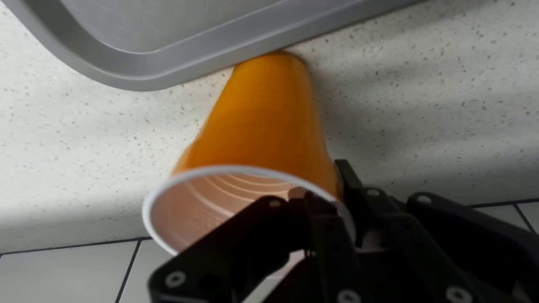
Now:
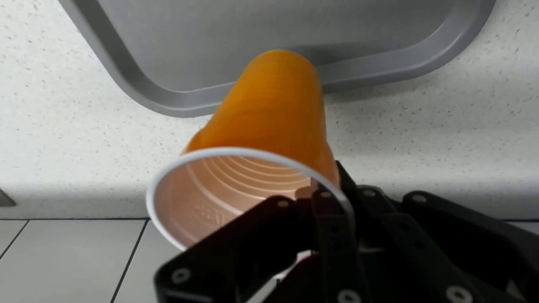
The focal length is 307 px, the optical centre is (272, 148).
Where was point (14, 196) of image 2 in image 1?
out of view
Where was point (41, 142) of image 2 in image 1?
out of view
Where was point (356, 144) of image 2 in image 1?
[405, 104]
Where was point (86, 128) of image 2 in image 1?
[32, 127]
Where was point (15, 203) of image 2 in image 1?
out of view
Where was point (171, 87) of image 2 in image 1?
[129, 47]
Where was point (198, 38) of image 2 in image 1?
out of view
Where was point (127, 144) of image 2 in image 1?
[92, 144]
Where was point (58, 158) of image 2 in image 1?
[11, 174]
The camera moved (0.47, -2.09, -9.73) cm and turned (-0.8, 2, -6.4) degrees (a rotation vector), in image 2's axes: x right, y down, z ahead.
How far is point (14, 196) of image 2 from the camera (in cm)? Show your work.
In image 1: out of view, so can't triangulate
Depth ≈ 45.2 cm
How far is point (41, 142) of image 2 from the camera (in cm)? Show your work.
In image 1: out of view, so can't triangulate
Depth ≈ 36.8 cm
